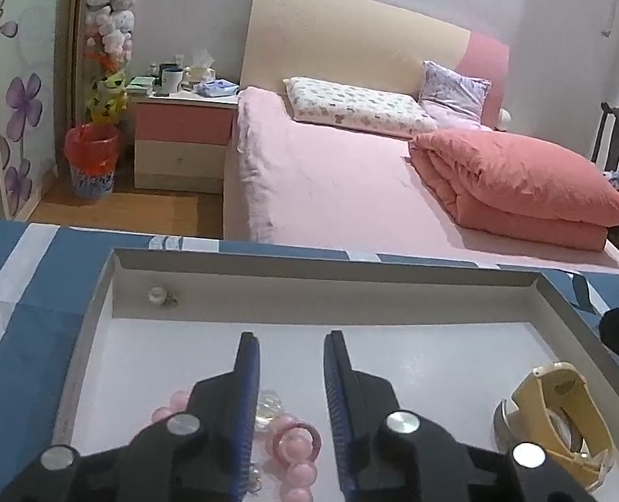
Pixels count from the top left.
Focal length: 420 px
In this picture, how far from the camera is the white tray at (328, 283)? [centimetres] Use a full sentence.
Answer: In this image, the depth of the white tray at (328, 283) is roughly 26.8 cm.
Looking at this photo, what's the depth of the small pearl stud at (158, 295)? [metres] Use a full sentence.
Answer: From the viewpoint of this photo, the small pearl stud at (158, 295) is 0.238 m away.
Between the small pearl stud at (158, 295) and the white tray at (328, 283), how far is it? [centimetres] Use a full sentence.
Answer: A string stretched from the white tray at (328, 283) to the small pearl stud at (158, 295) would measure 10.7 cm.
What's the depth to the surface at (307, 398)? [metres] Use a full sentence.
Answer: Measured from the camera, the surface at (307, 398) is 0.210 m away.
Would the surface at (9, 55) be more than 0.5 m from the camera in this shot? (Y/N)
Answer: Y
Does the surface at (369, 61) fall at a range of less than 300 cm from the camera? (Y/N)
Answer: Y
